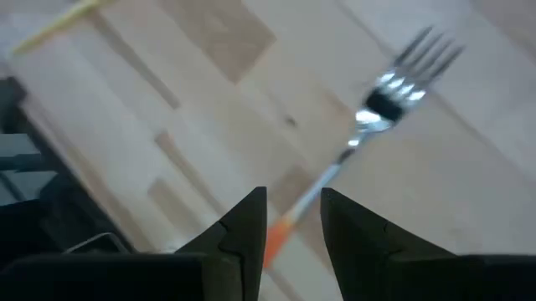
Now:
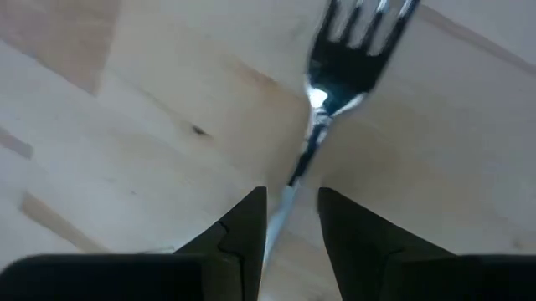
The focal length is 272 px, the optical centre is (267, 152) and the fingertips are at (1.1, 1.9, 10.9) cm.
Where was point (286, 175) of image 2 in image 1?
[333, 158]
